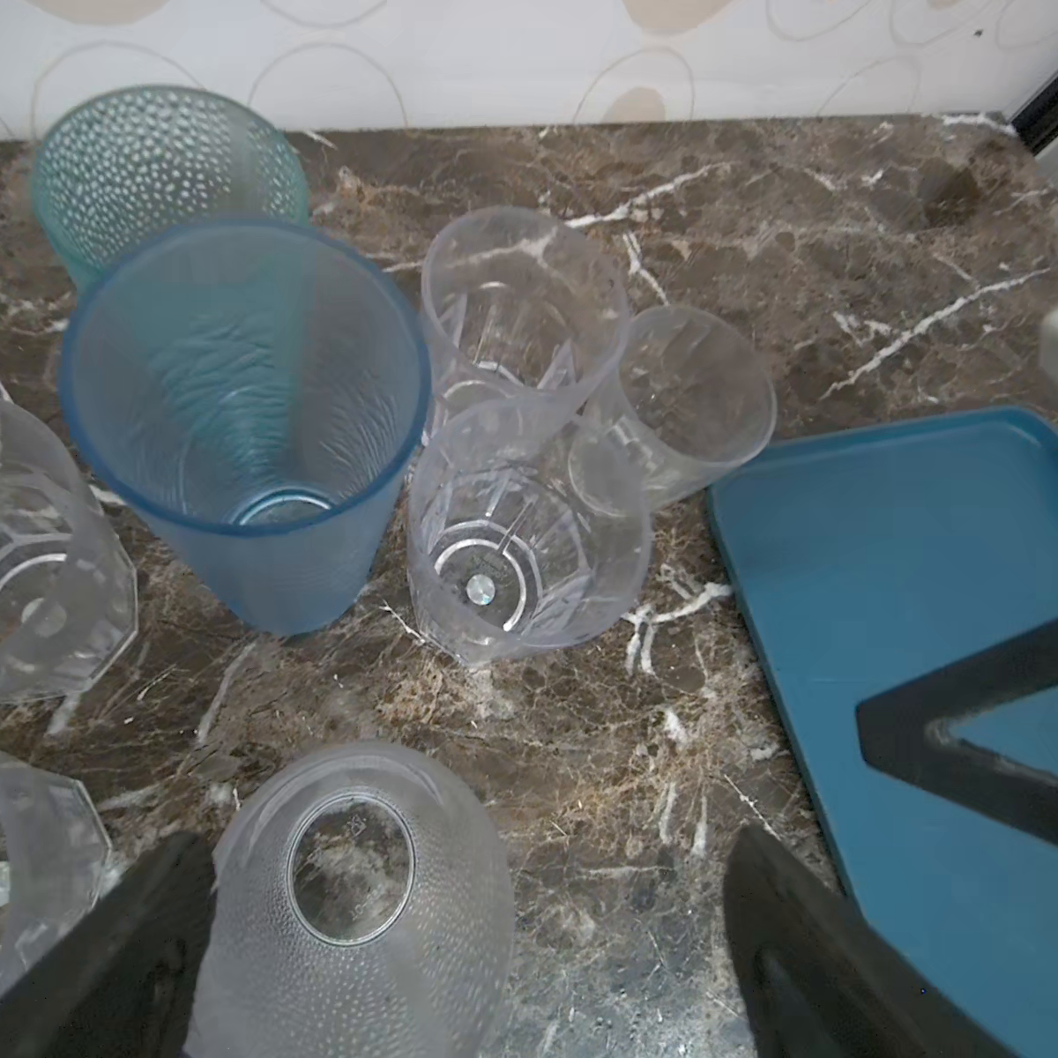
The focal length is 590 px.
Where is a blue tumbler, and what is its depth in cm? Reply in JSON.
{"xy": [245, 361], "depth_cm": 19.6}
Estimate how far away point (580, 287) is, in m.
0.260
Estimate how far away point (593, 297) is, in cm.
25.5
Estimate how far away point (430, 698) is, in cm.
25.9
